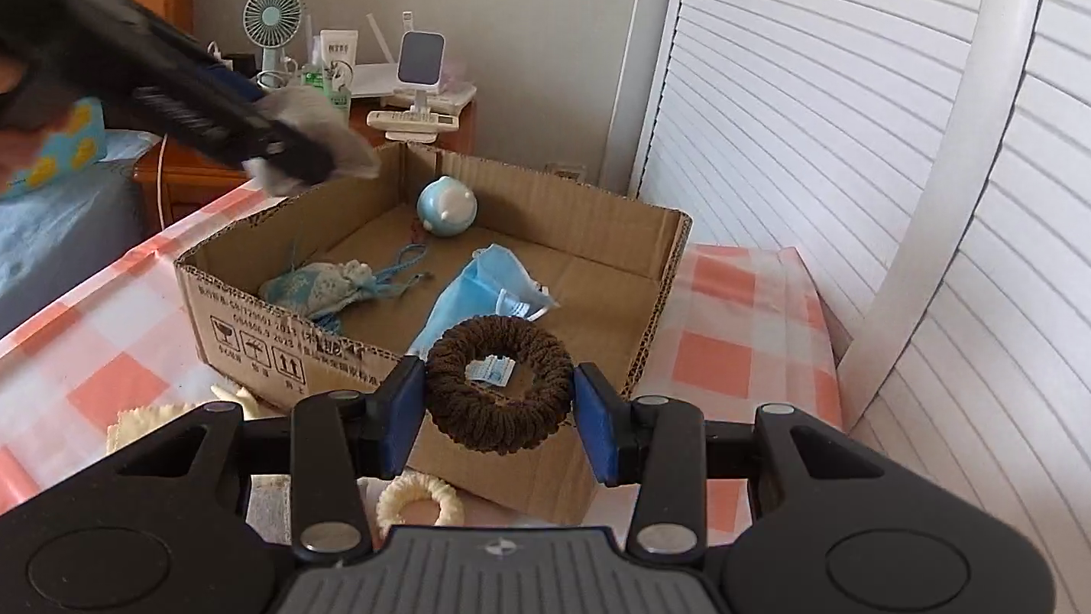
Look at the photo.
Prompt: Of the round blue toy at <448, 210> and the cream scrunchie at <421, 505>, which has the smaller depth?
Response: cream scrunchie

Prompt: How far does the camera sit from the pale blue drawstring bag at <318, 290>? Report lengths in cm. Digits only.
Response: 33.9

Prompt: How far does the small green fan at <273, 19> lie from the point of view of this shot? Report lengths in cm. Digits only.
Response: 78.3

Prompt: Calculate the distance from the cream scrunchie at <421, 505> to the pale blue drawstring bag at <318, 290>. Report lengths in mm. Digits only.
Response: 148

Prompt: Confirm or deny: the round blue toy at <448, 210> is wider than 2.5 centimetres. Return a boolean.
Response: true

